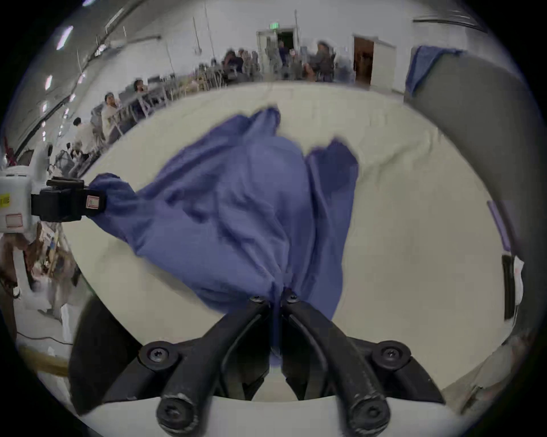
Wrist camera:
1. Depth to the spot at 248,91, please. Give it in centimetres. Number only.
75.0
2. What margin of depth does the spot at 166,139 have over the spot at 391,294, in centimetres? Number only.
31.5
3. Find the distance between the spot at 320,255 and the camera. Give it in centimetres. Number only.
15.8
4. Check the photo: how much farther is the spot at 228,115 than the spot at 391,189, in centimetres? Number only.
26.0
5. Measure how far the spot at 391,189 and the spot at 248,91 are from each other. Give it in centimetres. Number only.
93.1
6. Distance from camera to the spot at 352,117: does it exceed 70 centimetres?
no
